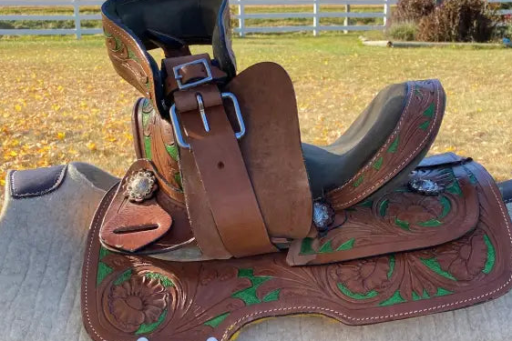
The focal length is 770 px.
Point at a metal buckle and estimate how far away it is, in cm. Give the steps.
Location: (205, 118)
Opposite edges: (172, 126), (240, 111)
Size in pixels = sqrt((240 - 172)^2 + (126 - 111)^2) = 70 px
Real size ≈ 7.5 cm
Depth = focal length * real size / size in pixels = 770 * 7.5 / 70 = 82.5 cm
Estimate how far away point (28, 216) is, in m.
0.927
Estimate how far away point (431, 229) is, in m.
0.861
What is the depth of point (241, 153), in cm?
83.2
